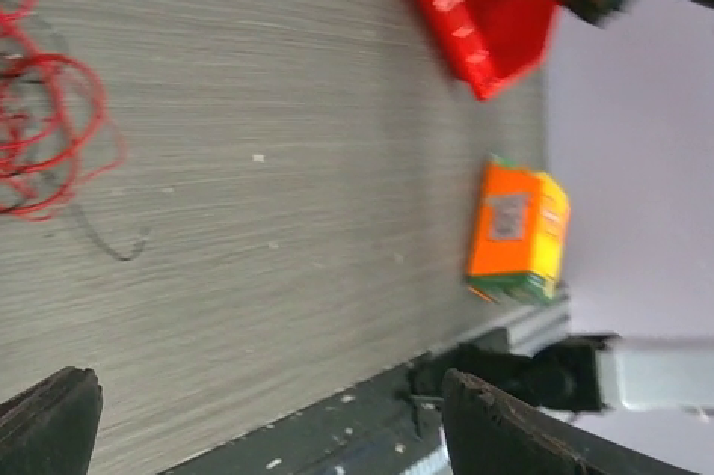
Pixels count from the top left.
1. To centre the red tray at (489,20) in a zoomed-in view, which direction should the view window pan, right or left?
Right
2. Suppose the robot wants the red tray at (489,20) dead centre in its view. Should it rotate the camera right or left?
Right
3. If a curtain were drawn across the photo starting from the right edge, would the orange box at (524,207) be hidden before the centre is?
Yes
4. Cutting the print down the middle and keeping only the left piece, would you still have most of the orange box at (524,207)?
No
